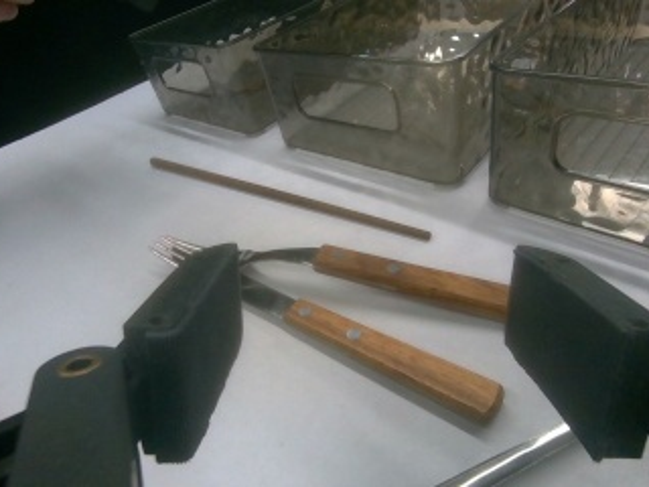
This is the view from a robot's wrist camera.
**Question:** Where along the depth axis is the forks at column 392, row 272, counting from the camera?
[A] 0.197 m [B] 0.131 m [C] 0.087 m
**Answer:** A

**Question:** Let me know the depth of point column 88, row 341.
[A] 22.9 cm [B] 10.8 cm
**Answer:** A

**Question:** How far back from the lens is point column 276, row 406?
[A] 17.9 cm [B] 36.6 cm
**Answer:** A

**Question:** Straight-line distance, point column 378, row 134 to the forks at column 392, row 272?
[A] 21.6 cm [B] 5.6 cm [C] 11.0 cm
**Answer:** C

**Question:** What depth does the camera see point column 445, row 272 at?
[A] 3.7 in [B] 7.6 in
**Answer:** B

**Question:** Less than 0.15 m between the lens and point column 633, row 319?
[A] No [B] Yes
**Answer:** B

